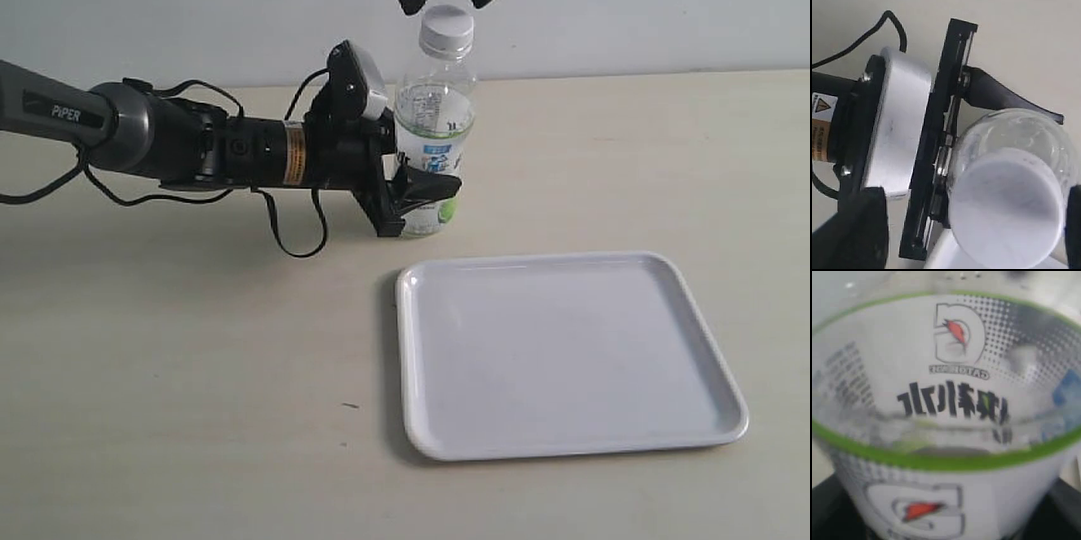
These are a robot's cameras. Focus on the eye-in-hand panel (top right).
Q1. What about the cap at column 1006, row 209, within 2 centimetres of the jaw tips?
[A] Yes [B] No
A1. [A]

